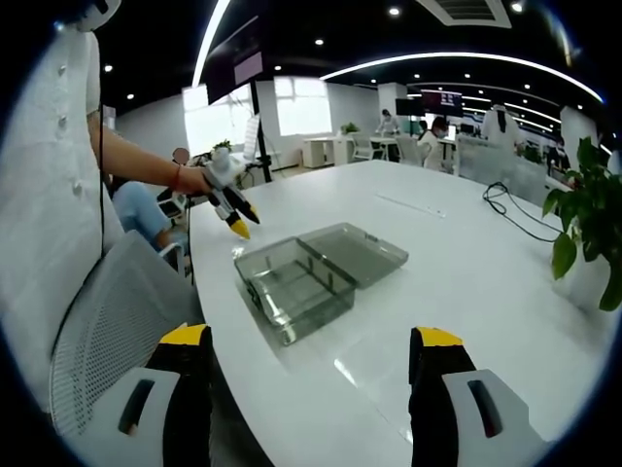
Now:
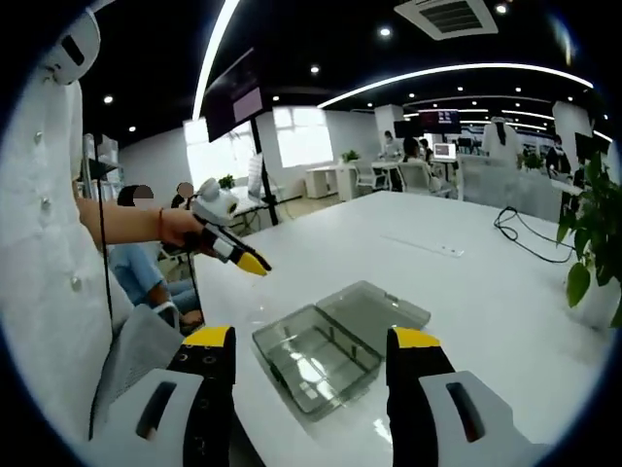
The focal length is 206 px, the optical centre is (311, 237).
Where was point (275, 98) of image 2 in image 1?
[277, 68]
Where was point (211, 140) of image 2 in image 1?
[210, 103]
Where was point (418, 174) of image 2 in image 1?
[414, 148]
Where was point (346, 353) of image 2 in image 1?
[323, 284]
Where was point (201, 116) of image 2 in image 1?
[201, 83]
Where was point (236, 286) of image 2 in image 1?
[225, 230]
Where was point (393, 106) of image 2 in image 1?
[397, 84]
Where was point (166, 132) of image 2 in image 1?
[165, 99]
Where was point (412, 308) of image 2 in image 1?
[391, 248]
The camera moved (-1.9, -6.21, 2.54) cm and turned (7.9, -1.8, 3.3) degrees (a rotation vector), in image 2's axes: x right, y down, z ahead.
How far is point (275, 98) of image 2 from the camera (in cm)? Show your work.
In image 1: (277, 68)
Lens distortion: too large to triangulate
Estimated depth ≈ 448.6 cm
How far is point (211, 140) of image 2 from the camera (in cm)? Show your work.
In image 1: (210, 103)
Lens distortion: too large to triangulate
Estimated depth ≈ 107.6 cm
